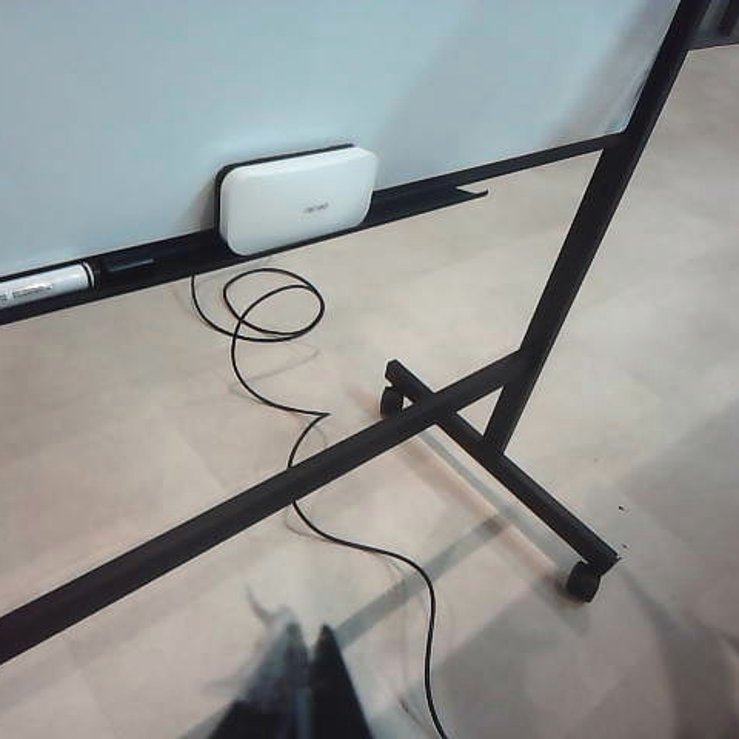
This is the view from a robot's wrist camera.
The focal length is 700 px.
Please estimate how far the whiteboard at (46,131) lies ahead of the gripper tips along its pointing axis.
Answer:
32.9 cm or so.
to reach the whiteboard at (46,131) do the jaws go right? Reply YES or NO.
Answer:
NO
